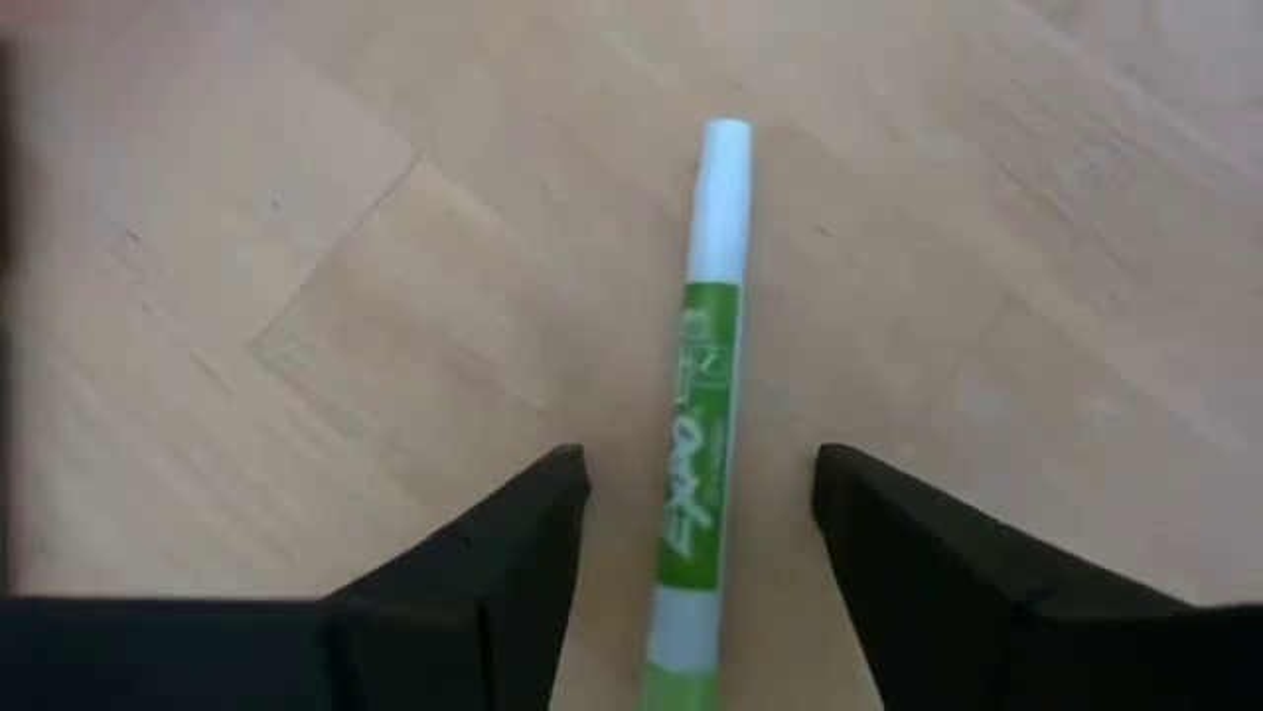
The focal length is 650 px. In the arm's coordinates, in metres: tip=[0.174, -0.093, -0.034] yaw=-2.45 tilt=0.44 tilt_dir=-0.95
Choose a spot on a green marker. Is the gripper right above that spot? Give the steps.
Green marker: at (695, 433)
Where the gripper would land: (697, 473)
Offset right in the image ≈ -0.004 m
Offset up in the image ≈ 0.007 m
Image right, in the arm's axes = (cos(yaw), sin(yaw)) = (cos(-2.45), sin(-2.45)) = (-0.770, -0.638)
Image up, in the arm's axes = (-sin(yaw), cos(yaw)) = (0.638, -0.770)
Move = offset right × image right + offset up × image up = -0.004 × (-0.770, -0.638) + 0.007 × (0.638, -0.770) = (0.008, -0.003) m
Goal = tip + move = (0.174, -0.093) + (0.008, -0.003) = (0.182, -0.096) m
Distance to move = √(0.008² + (-0.003)²) = 0.009 m
Lined up (within 0.02 m)? 0.009 < 0.02, so yes
